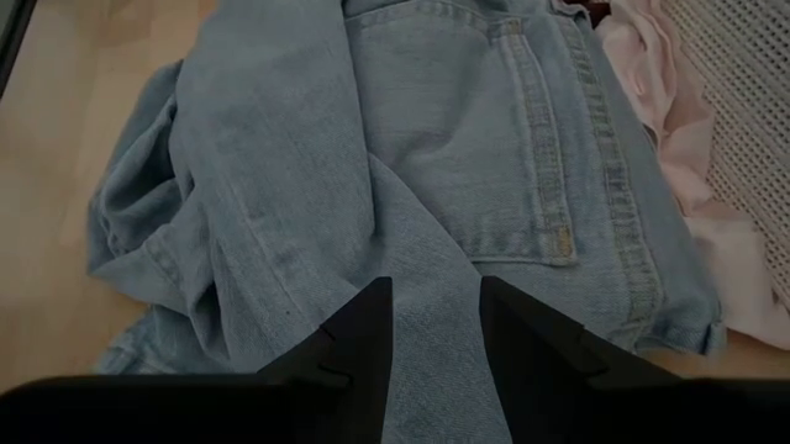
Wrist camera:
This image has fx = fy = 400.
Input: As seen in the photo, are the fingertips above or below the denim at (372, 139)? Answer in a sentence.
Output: The fingertips appear below the denim at (372, 139) in the photo.
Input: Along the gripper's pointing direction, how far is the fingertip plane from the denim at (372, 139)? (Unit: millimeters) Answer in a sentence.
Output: Only counting the approach direction, the denim at (372, 139) is forward of the fingertip plane by 98 millimeters.
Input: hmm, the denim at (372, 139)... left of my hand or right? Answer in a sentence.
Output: To bring the tool in line with the denim at (372, 139), nudge it left.
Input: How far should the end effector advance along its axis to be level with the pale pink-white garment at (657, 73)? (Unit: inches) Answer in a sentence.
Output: In the pointing direction, the distance still to close between the jaws and the pale pink-white garment at (657, 73) is 4.9 inches.
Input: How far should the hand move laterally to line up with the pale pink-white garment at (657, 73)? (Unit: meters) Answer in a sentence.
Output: The lateral shift required before the jaws line up with the pale pink-white garment at (657, 73) is 0.124 meters to the right.
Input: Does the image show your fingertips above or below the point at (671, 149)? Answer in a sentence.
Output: The fingertips appear below the point at (671, 149) in the image.
